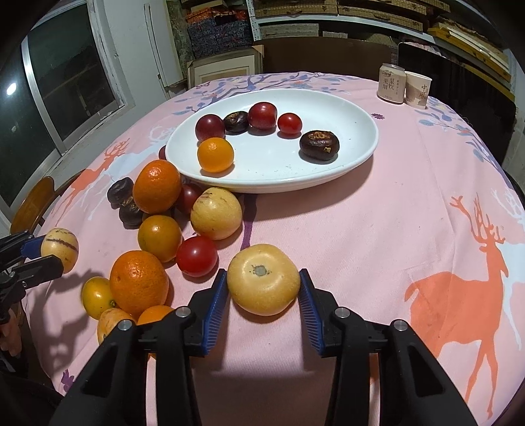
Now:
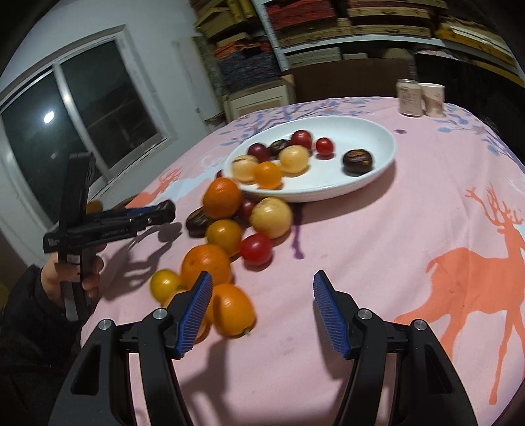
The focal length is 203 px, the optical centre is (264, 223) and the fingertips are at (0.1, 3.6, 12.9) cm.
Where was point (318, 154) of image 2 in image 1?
[280, 132]
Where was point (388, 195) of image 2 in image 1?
[362, 193]
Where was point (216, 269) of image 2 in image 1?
[147, 287]
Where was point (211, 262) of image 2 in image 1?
[141, 277]
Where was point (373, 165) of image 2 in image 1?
[340, 153]
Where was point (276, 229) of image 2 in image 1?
[221, 230]
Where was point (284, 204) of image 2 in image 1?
[233, 198]
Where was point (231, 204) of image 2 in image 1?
[168, 195]
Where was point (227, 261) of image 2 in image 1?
[161, 272]
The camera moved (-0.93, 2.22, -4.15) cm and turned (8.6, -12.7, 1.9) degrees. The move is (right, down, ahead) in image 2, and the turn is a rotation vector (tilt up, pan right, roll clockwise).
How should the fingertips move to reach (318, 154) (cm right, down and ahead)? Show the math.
Same point in image 1: (280, 132)
Lens distortion: small
Without the rotation = (280, 132) rotated by (-8.6, 12.7, -1.9) degrees = (322, 163)
Disparity in y = 163 - 154 = 9 px, too small to triangulate
Depth by eye: about 29.1 cm
Right of the camera: about 8.4 cm
Down from the camera: about -10.6 cm
From the fingertips = (right, down, depth) - fingertips = (8.4, -10.6, 29.1) - (0.1, 3.6, 12.9) = (8.3, -14.2, 16.2) cm
Would closing now pinch that exact spot? no
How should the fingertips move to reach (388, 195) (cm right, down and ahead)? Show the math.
Same point in image 1: (362, 193)
Lens distortion: too large to triangulate
Depth by eye: about 19.2 cm
Right of the camera: about 13.8 cm
Down from the camera: about -3.1 cm
From the fingertips = (right, down, depth) - fingertips = (13.8, -3.1, 19.2) - (0.1, 3.6, 12.9) = (13.7, -6.7, 6.3) cm
Would closing now pinch that exact spot? no
